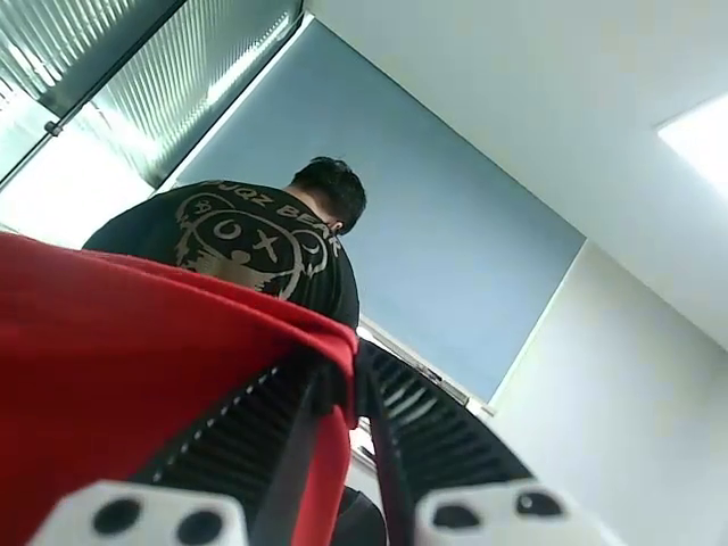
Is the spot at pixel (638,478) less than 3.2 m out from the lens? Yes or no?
Yes.
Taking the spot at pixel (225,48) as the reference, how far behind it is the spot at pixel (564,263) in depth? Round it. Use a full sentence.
Measured from the camera, the spot at pixel (564,263) sits behind the spot at pixel (225,48) by 0.7 m.
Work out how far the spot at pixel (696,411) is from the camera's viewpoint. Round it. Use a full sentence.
The depth of the spot at pixel (696,411) is 2.4 m.
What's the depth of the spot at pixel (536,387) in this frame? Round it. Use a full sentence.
The distance between the camera and the spot at pixel (536,387) comes out to 2.2 m.
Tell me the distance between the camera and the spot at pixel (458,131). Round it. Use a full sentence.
The spot at pixel (458,131) sits 2.0 m from the camera.
